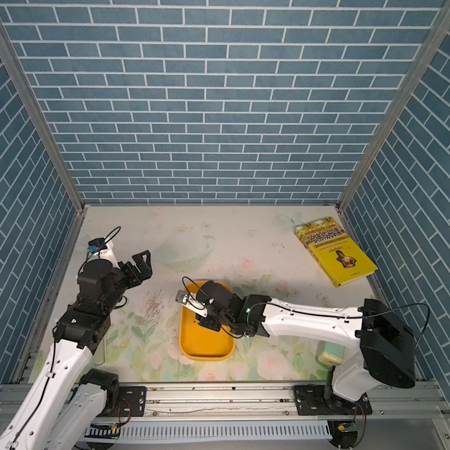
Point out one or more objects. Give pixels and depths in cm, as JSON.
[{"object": "yellow book", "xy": [345, 262], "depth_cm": 100.8}]
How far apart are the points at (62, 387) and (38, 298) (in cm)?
60.4
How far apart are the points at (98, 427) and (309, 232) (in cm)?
94.3
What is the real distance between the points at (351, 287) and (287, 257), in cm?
23.7
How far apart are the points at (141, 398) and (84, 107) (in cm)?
91.6
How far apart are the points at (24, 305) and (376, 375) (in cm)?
95.7
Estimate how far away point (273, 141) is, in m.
1.028
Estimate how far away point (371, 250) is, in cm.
108.2
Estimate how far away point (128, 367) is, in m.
0.813
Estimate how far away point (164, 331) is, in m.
0.877
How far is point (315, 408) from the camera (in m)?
0.740
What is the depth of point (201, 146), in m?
1.042
